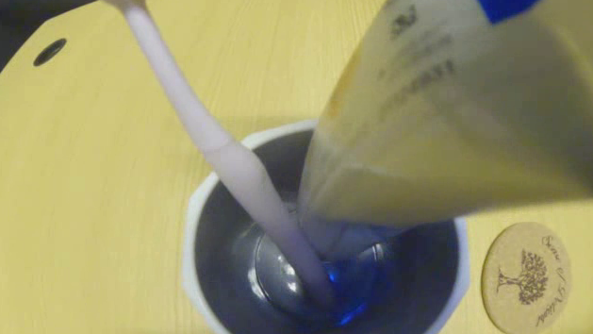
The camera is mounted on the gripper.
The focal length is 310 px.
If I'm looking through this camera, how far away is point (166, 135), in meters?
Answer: Maybe 0.224 meters.
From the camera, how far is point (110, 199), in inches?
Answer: Maybe 7.9 inches.
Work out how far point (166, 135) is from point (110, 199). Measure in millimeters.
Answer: Best guess: 71 millimeters.
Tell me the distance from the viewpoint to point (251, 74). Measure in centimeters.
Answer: Point (251, 74) sits about 25.0 centimeters away.
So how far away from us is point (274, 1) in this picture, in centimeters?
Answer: Maybe 30.9 centimeters.
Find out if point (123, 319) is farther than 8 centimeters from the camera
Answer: yep
